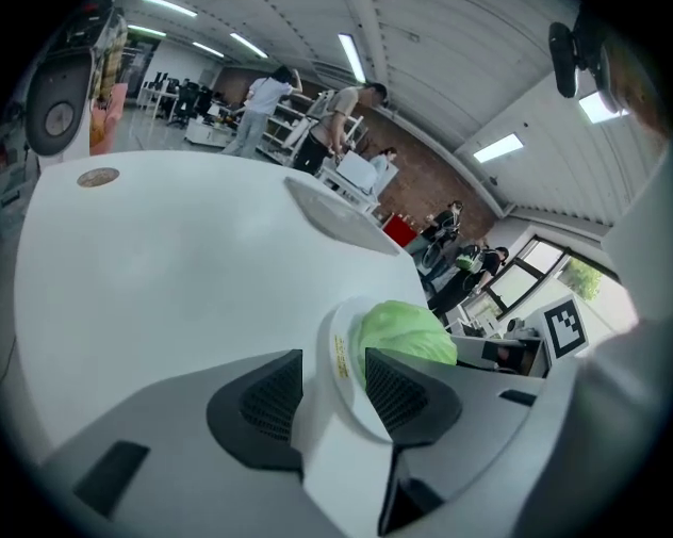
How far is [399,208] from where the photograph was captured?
11.775ft

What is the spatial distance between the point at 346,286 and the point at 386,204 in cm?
396.6

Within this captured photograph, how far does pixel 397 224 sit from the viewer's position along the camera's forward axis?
3.32 metres

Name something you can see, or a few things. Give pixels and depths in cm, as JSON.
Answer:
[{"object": "cabbage", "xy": [406, 329], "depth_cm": 12.1}]

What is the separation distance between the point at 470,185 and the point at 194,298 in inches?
183.32

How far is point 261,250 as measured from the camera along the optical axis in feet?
0.53

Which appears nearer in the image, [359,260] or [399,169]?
[359,260]

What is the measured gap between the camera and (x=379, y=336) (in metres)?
0.13

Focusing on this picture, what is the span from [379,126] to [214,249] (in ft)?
14.89

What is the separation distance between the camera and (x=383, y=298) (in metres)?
0.25

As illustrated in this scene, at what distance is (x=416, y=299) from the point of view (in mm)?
344

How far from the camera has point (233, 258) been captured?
134mm

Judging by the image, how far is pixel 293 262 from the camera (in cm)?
18.2

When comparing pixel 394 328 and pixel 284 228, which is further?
pixel 284 228

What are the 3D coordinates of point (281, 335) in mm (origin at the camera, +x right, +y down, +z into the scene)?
(-41, 50, 113)

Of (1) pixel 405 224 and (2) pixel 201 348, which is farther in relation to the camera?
(1) pixel 405 224

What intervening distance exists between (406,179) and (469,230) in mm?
1945

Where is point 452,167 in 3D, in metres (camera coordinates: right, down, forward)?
(2.637, -2.315, 2.875)
